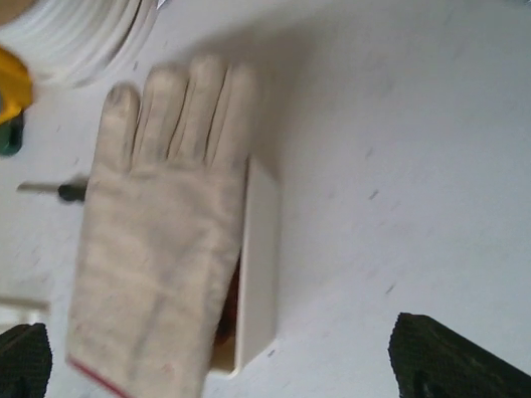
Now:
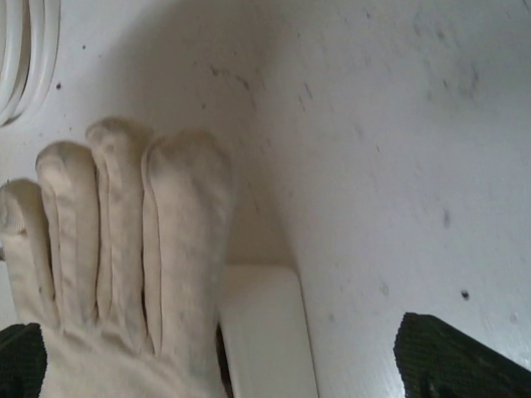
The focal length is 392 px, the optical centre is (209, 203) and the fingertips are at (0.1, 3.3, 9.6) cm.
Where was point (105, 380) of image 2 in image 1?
[159, 196]
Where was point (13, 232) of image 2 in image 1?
[115, 113]
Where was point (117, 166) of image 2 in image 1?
[209, 73]
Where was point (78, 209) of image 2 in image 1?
[171, 99]
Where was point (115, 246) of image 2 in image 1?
[193, 116]
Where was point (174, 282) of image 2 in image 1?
[233, 123]
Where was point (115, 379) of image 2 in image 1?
[169, 192]
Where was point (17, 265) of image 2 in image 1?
[106, 135]
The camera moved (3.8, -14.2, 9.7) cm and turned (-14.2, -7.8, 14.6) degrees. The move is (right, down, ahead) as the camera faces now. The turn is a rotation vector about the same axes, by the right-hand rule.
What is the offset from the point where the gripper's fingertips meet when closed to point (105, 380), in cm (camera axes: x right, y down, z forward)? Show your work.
In image 1: (159, 196)
Lens distortion: small
Corrected for the turn = (159, 196) rotated by (14.2, 7.8, -14.6) degrees = (199, 104)
Disparity in y = 104 − 380 = -276 px
Pixels from centre = 104 − 203 = -99 px
Depth = (focal length × move down − pixels from centre × move ahead) / disparity = (392 × (-14.2) − (-99) × 9.7) / (-276) = (-5566.4 − (-960.3)) / (-276) = -4606.1 / (-276) = 16.7 cm
Right of the camera = (x − centre x) × depth / focal length = (105 − 209) × 16.7 / 392 = -4.4 cm
Down from the camera = (y − centre y) × depth / focal length = (380 − 203) × 16.7 / 392 = 7.5 cm
From the fingertips = (right, down, depth) − fingertips = (-4.4, 7.5, 16.7) − (0.1, 3.3, 9.6) = (-4.5, 4.2, 7.1) cm
Would closing now pinch that exact spot? no
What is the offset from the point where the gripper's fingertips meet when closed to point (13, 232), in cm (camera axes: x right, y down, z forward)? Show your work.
In image 1: (115, 113)
Lens distortion: small
Corrected for the turn = (115, 113) rotated by (14.2, 7.8, -14.6) degrees = (131, 30)
Disparity in y = 30 − 232 = -202 px
Pixels from centre = 30 − 203 = -173 px
Depth = (focal length × move down − pixels from centre × move ahead) / disparity = (392 × (-14.2) − (-173) × 9.7) / (-202) = (-5566.4 − (-1678.1)) / (-202) = -3888.3 / (-202) = 19.2 cm
Right of the camera = (x − centre x) × depth / focal length = (13 − 209) × 19.2 / 392 = -9.6 cm
Down from the camera = (y − centre y) × depth / focal length = (232 − 203) × 19.2 / 392 = 1.4 cm
From the fingertips = (right, down, depth) − fingertips = (-9.6, 1.4, 19.2) − (0.1, 3.3, 9.6) = (-9.7, -1.9, 9.6) cm
Would closing now pinch that exact spot? no
